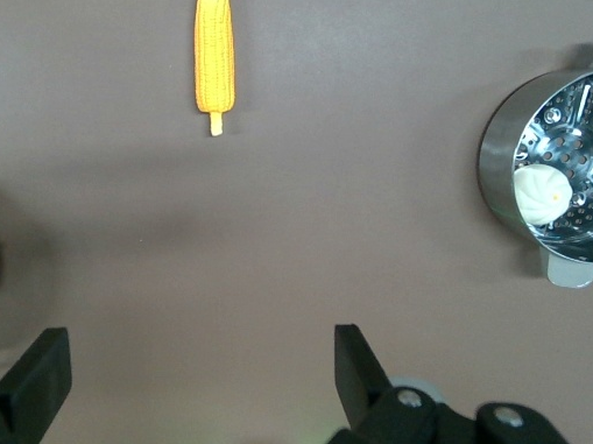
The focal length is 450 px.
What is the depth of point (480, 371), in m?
0.652
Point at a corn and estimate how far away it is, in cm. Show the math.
Location: (213, 75)
Edges: (195, 49), (233, 48)
Apparent size = √((233 - 195)² + (49 - 48)²) = 38 px
Physical size ≈ 4.6 cm
Distance = focal length × physical size / apparent size = 450 × 4.6 / 38 = 54.5 cm
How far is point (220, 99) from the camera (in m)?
0.549
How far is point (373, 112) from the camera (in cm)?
59.1
